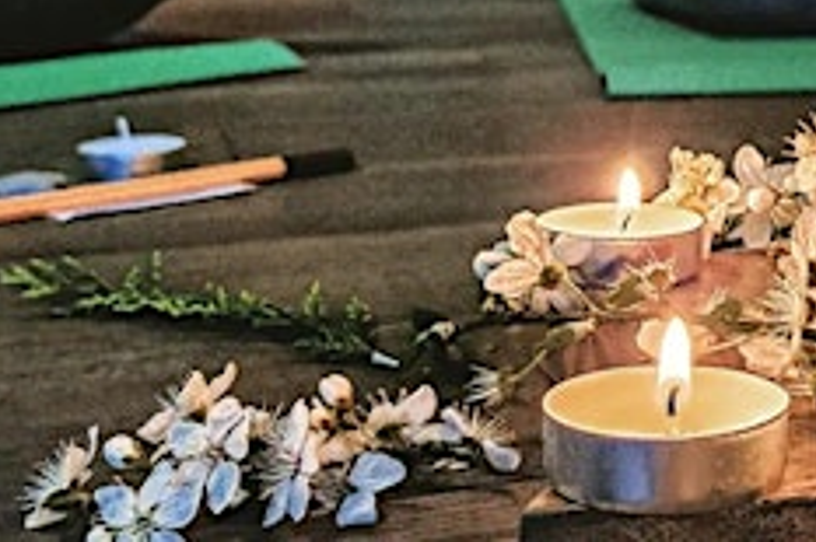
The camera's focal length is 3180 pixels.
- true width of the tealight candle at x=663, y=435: 4.0 centimeters
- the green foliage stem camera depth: 77.7 centimeters
